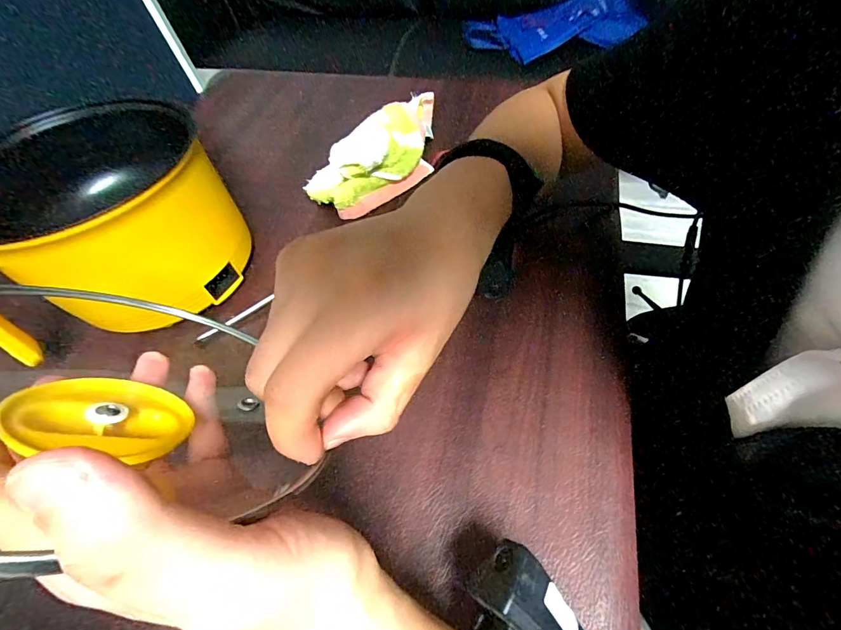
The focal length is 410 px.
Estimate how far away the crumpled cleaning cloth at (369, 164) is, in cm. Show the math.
Edges: (303, 189), (434, 102)
Physical size ≈ 17.4 cm
Apparent size = √((434 − 303)² + (189 − 102)²) = 157 px
Distance from the camera = focal length × physical size / apparent size = 410 × 17.4 / 157 = 45.4 cm
